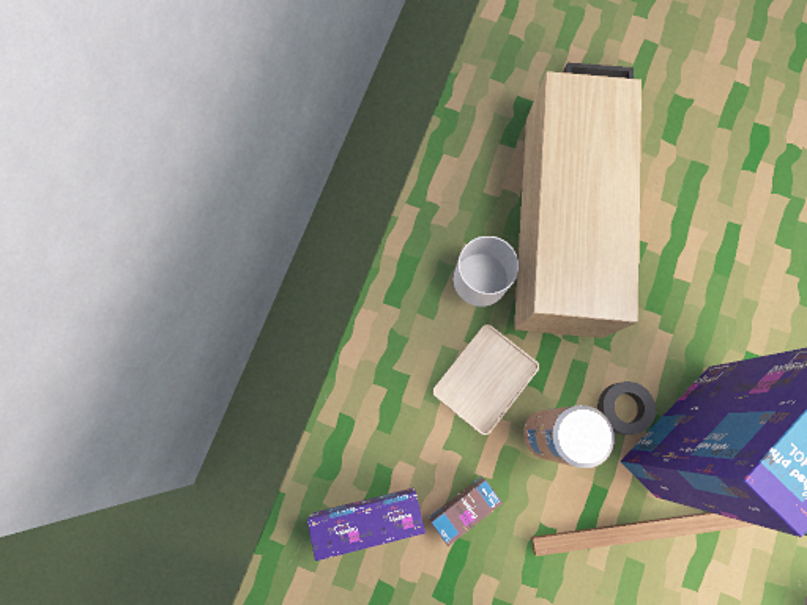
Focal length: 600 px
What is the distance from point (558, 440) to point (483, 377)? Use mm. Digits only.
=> 154
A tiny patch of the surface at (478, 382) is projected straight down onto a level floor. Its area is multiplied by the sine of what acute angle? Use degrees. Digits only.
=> 90
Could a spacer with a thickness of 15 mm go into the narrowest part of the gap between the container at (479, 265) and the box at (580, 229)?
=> no
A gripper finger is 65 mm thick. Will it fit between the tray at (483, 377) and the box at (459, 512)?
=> no
